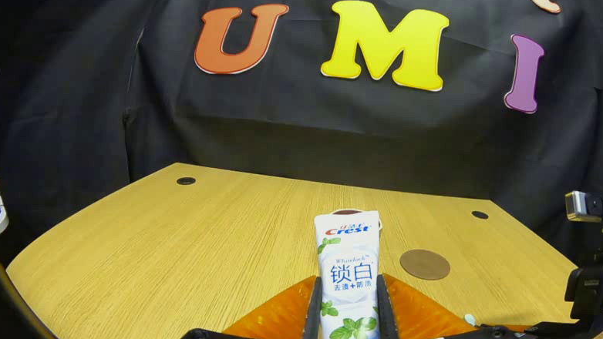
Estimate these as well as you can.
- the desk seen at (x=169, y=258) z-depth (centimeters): 31.4
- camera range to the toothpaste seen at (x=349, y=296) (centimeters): 11.4
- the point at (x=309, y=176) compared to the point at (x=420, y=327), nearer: point at (x=420, y=327)
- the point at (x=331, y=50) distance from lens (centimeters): 60.9
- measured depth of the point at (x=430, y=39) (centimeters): 53.8
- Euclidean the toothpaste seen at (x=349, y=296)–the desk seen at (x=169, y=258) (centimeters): 31.3
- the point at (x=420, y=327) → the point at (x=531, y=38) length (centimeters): 95.7
